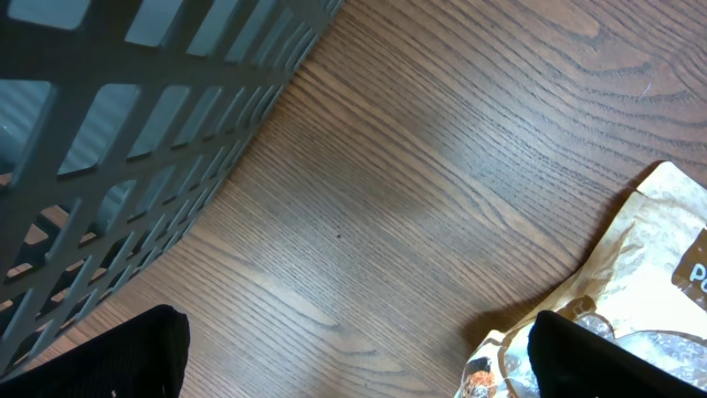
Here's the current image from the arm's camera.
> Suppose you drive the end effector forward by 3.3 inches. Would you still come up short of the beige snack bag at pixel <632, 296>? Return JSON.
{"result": true}
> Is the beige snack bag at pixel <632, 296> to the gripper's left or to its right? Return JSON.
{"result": "right"}
